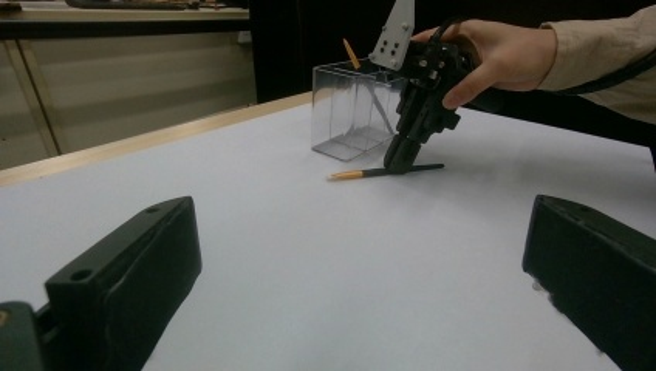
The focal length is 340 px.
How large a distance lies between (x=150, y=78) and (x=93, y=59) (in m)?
0.234

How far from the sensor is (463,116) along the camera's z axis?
23.33 inches

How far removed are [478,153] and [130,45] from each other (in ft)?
4.774

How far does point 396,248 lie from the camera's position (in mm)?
265

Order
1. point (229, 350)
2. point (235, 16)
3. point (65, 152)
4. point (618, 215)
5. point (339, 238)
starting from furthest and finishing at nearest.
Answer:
point (235, 16)
point (65, 152)
point (618, 215)
point (339, 238)
point (229, 350)

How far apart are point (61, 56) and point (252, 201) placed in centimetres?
132.5

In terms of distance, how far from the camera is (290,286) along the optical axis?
0.728 feet

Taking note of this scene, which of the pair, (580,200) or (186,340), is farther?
(580,200)

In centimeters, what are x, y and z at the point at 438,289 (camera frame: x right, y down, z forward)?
(7.7, 7.2, 22.9)

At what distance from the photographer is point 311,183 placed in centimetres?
34.8

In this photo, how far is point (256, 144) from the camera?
42.5cm

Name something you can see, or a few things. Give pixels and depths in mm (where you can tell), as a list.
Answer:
- clear box [351,108]
- desk [310,255]: 251 mm
- brush [372,172]: 369 mm

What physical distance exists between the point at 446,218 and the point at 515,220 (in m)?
0.068

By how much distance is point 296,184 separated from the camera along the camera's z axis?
0.344 meters

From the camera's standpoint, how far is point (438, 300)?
8.66 inches

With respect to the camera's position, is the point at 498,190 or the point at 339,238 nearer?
the point at 339,238

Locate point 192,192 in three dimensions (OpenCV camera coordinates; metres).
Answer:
(-0.127, 0.007, 0.316)

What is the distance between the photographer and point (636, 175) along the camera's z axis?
41.7 cm
